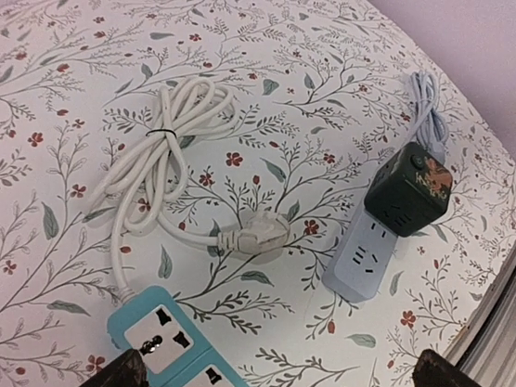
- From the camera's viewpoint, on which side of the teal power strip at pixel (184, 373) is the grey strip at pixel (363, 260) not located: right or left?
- Left.
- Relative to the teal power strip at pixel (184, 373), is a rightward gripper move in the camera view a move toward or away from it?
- Away from.
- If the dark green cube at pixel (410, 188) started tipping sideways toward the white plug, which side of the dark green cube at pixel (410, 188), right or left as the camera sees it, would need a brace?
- Left.
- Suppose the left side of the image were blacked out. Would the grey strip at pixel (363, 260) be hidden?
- No.
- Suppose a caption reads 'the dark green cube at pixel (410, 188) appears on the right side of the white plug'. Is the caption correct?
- Yes.
